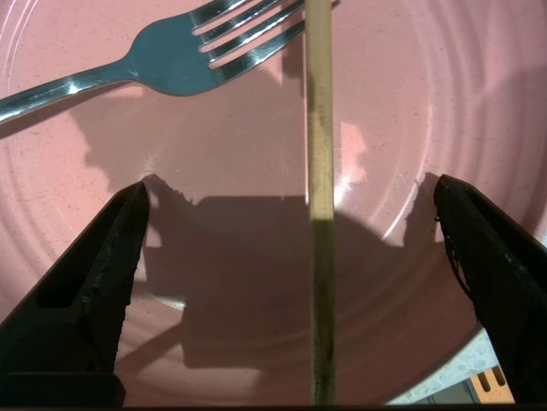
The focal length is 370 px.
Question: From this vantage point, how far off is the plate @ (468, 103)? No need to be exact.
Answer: ~5 inches

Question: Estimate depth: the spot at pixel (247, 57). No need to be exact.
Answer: ~5 inches

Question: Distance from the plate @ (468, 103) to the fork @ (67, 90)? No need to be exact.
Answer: ~5 inches

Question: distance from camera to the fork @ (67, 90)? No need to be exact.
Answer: ~5 inches

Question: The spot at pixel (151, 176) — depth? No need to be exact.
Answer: ~6 inches

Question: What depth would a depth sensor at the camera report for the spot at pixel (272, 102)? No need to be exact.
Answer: ~6 inches

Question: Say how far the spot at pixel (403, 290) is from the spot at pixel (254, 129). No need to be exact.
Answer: ~3 inches

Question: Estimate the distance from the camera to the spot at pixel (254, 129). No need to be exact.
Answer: ~6 inches

